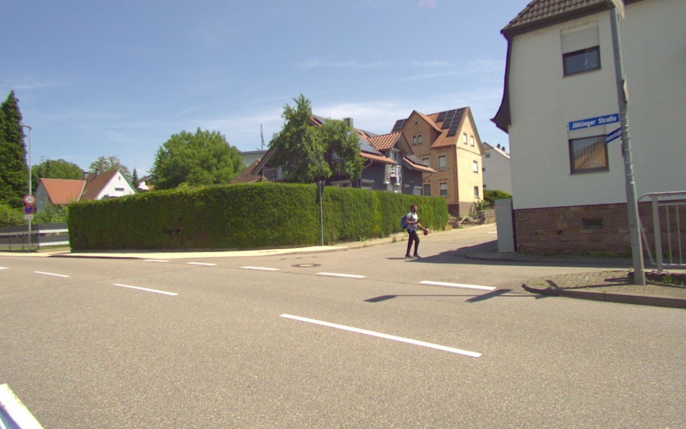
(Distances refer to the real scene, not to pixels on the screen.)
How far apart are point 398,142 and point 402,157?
124 cm

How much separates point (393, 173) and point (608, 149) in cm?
2215

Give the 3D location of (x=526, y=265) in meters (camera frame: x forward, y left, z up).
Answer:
(11.29, -4.79, -1.29)

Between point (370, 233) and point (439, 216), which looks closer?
point (370, 233)

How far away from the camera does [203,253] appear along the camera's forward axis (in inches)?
723

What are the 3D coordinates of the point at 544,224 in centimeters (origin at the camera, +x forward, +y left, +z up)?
(1305, -611, -27)

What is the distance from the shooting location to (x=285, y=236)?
19.5 meters

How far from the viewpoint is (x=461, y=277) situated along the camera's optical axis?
30.5 feet

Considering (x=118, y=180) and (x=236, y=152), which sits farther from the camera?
(x=236, y=152)

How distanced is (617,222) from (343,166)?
1508 cm

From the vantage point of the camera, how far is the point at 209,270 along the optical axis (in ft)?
39.1

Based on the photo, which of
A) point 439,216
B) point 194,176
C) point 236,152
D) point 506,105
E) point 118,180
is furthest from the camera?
point 236,152

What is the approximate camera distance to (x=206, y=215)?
1862cm

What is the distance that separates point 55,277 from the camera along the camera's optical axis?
11617 mm

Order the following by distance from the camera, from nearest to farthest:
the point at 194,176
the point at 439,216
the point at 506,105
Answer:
the point at 506,105, the point at 439,216, the point at 194,176

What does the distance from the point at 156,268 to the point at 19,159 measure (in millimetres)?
38057

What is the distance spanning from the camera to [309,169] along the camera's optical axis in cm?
2344

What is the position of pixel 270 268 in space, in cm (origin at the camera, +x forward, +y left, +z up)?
(1192, 204, -146)

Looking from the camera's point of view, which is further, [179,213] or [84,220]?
[84,220]

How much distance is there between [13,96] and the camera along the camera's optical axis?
40580 mm

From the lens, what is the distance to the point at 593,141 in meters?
12.8

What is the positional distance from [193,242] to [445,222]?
22797 mm

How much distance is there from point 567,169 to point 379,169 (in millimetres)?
19746
